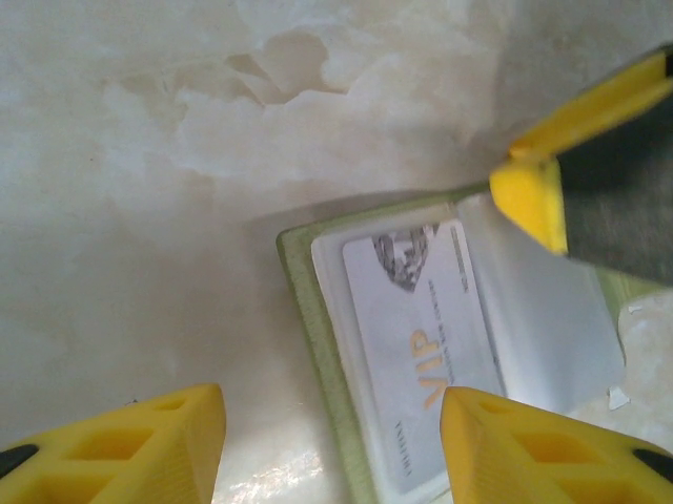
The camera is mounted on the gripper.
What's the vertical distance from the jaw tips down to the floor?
Roughly 5.0 cm
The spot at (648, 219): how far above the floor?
Roughly 6.7 cm
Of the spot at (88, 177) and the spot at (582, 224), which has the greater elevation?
The spot at (582, 224)
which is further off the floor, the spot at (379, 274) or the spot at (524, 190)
The spot at (524, 190)
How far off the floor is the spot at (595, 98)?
Roughly 3.8 cm
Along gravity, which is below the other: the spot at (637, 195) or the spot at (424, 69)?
The spot at (424, 69)
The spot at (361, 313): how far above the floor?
Roughly 1.6 cm
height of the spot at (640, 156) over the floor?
Roughly 7.2 cm
